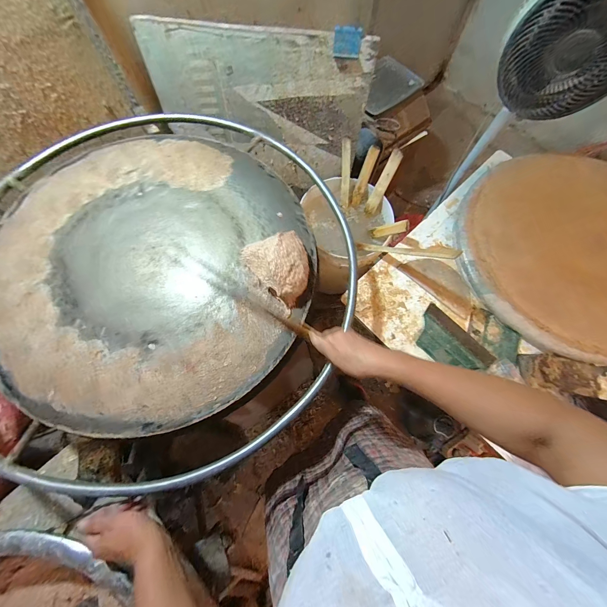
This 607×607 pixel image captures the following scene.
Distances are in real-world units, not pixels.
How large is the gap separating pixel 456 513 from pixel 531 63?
3.342 feet

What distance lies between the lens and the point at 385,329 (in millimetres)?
719

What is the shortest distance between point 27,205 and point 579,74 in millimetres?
1319

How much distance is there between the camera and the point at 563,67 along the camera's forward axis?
2.260 ft

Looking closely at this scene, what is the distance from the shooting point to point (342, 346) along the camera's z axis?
0.435 m

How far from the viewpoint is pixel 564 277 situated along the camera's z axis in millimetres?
751

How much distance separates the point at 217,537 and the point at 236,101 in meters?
1.247

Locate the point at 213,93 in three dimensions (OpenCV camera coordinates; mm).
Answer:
(-258, -600, 797)

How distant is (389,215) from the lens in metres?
0.851

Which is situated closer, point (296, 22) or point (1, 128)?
point (1, 128)

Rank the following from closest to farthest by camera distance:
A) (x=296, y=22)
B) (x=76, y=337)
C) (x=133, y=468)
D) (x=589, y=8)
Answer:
(x=76, y=337)
(x=589, y=8)
(x=133, y=468)
(x=296, y=22)

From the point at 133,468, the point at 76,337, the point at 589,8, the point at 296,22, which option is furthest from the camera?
the point at 296,22

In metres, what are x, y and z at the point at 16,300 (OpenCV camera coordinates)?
(-0.522, -0.006, 0.507)

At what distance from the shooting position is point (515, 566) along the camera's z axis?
0.622 feet

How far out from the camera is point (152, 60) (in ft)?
2.403

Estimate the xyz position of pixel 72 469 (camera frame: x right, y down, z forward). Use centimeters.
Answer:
(-50.2, 36.1, 60.6)

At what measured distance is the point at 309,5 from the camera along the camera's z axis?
1.001 m

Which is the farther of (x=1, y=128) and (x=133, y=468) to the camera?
(x=133, y=468)

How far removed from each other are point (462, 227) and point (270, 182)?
0.559 m

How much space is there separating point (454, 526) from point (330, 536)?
0.112 m

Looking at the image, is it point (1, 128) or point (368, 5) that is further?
point (368, 5)

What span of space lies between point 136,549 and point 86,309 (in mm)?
390

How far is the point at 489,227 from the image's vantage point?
29.58 inches
